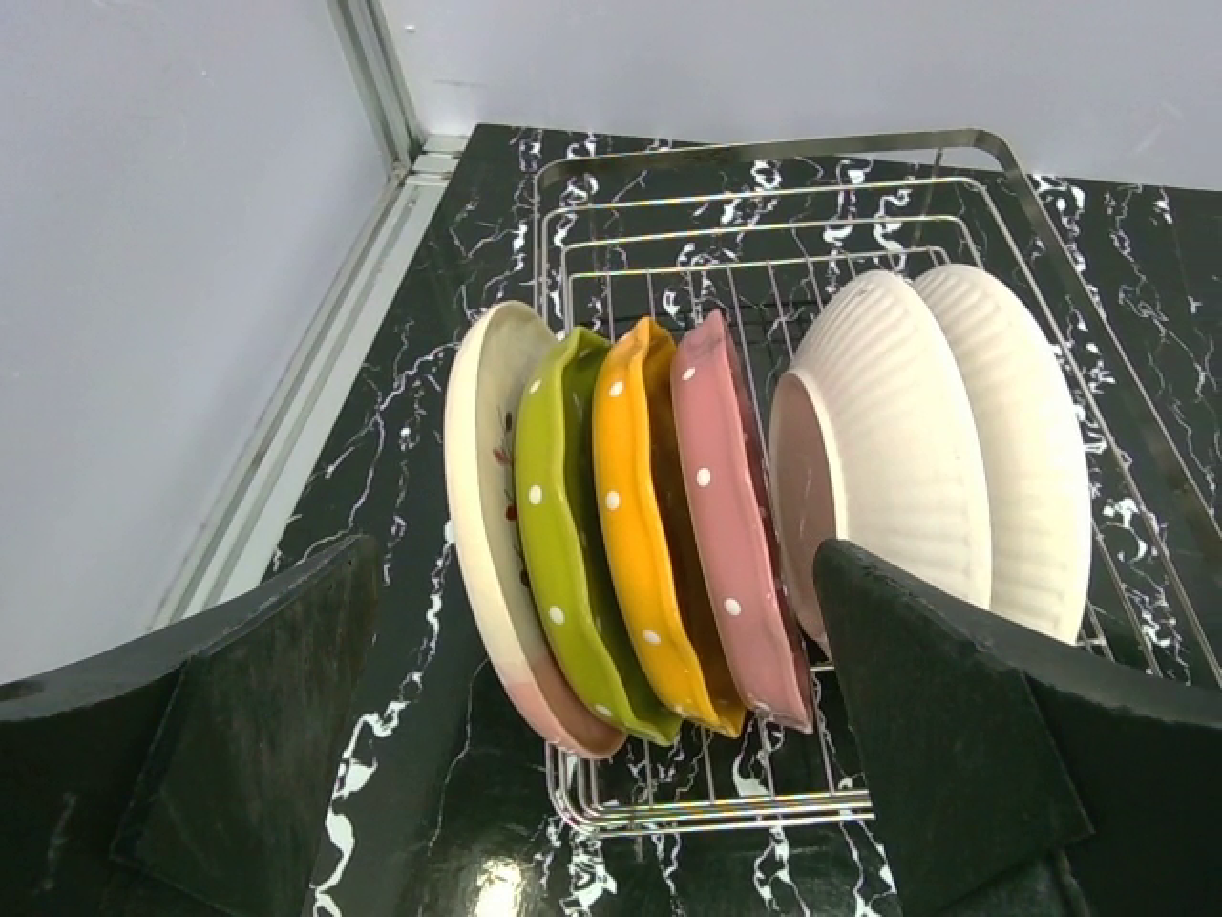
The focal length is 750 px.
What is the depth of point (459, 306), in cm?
57.4
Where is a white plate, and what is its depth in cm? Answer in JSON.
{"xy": [1020, 396], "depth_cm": 25.6}
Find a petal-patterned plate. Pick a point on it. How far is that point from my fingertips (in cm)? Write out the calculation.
Where the fingertips would meet: at (604, 562), depth ≈ 14.9 cm
Petal-patterned plate: at (638, 476), depth ≈ 26.7 cm
Forward = object depth - fingertip depth = 26.7 - 14.9 = 11.8 cm
Right of the fingertips ≈ 1.1 cm
Down from the fingertips ≈ -1.5 cm
Straight-line distance = √(forward² + right² + down²) = √(11.8² + 1.1² + (-1.5)²) = 11.9 cm
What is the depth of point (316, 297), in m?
0.624
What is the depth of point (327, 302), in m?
0.611
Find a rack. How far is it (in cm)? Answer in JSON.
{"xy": [760, 249], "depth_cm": 58.9}
